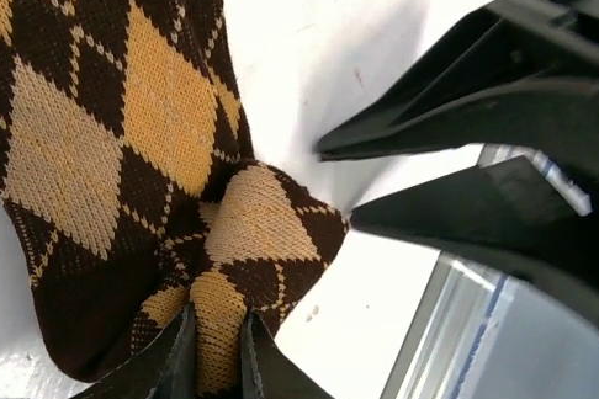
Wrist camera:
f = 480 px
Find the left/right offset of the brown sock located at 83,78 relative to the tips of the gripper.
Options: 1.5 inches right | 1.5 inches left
1.5 inches left
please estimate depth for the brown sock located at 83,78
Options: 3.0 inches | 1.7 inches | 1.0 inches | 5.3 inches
5.3 inches
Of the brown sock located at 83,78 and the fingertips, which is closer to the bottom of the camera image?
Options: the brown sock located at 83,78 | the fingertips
the fingertips
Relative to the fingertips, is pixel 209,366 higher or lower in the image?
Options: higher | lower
lower
